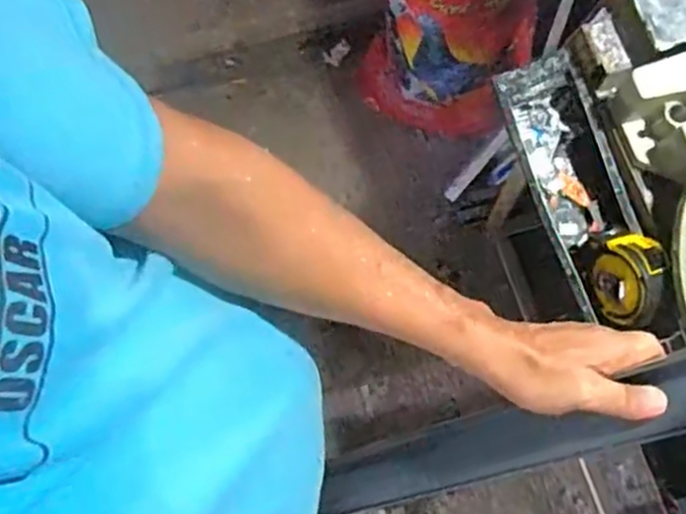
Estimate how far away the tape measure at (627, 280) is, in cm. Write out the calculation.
Endpoints: (628, 232), (628, 329)
Real span: about 8.5 cm
Span in the image = 329 - 232 = 97 px
Focal length: about 700 px
Distance = focal length * real span / span in the image = 700 * 8.5 / 97 = 61.3 cm
